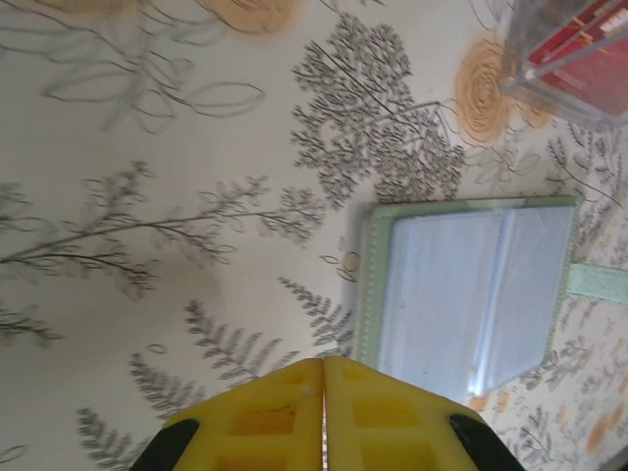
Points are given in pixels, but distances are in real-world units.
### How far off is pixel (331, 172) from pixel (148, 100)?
5.7 cm

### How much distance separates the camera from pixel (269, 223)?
11.5 cm

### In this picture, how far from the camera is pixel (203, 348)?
11.3 cm

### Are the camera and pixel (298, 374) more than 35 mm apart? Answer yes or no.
yes

